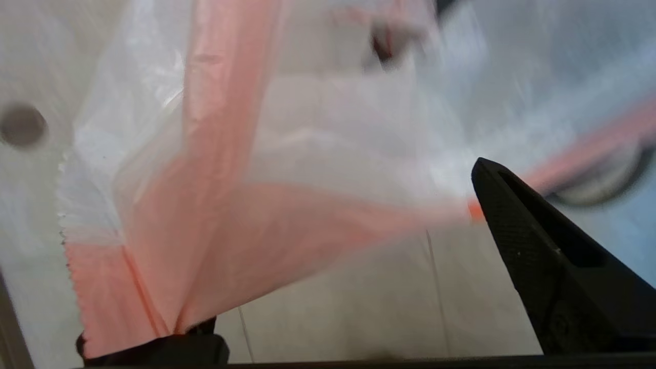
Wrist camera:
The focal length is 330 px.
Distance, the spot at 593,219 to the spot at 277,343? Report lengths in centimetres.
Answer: 54.7 cm.
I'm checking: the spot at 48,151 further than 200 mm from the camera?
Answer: Yes.
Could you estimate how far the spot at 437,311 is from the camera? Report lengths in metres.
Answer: 0.531 m.
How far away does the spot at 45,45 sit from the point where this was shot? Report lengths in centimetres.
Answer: 43.7 cm.
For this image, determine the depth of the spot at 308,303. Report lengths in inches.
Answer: 20.1 in.
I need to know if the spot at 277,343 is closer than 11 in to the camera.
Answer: No.
